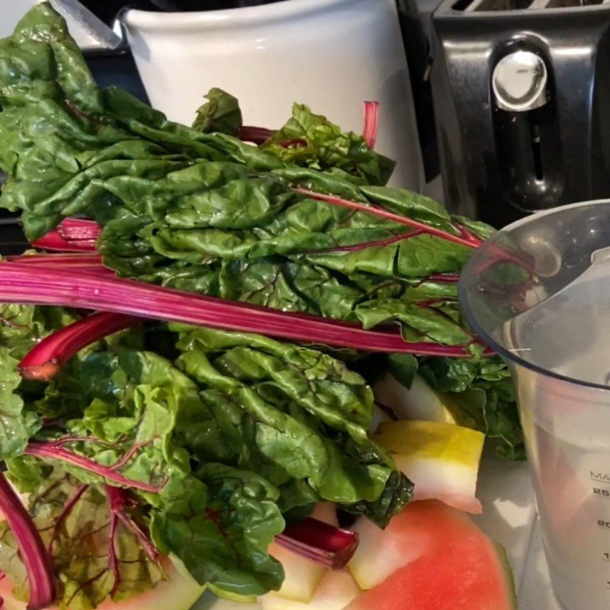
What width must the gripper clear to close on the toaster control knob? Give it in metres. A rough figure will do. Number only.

0.03

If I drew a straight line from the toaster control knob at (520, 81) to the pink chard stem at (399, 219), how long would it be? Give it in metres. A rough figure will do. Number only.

0.14

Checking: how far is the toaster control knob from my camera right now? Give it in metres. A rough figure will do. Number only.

0.72

